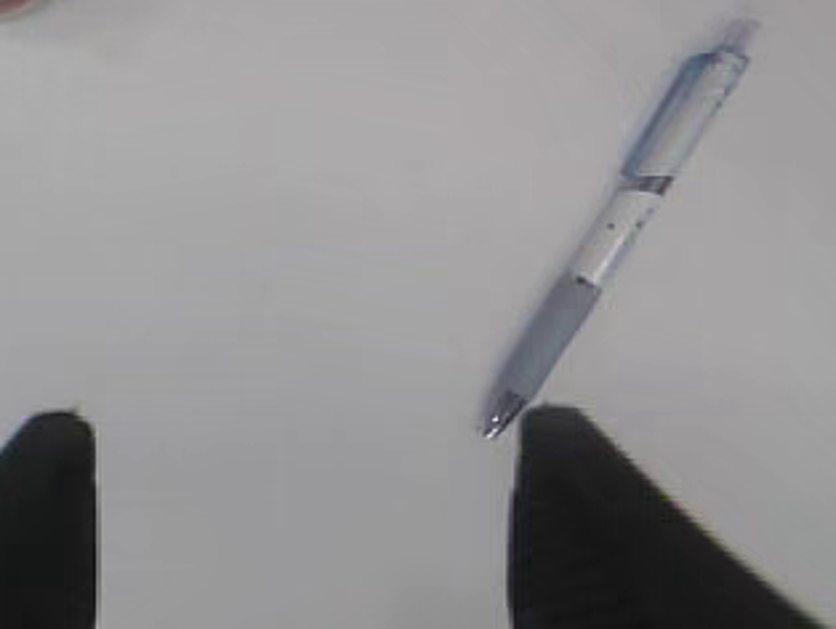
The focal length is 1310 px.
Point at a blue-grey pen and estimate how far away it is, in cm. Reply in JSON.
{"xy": [706, 81], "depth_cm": 39.6}
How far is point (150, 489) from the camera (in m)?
0.402
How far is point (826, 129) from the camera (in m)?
0.402
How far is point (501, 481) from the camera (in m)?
0.399
